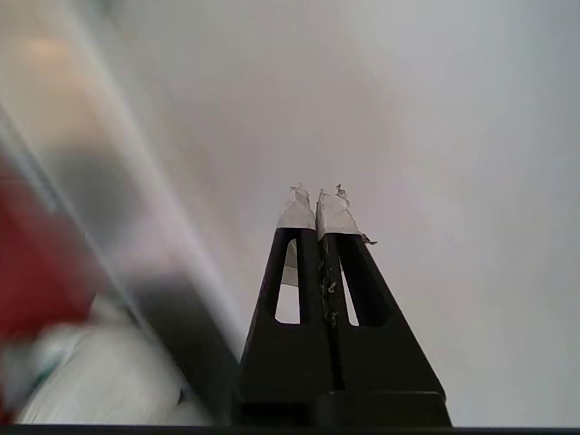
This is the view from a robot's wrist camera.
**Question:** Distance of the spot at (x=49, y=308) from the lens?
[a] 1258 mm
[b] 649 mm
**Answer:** [b]

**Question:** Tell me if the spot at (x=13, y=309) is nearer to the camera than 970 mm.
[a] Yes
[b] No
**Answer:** [a]

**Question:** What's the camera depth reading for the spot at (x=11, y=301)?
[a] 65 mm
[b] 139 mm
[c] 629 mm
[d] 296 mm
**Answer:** [c]

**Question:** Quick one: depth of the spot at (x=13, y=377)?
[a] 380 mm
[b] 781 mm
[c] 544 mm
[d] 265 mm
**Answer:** [c]

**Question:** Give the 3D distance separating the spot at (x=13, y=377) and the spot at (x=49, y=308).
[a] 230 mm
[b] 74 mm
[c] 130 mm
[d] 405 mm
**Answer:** [c]

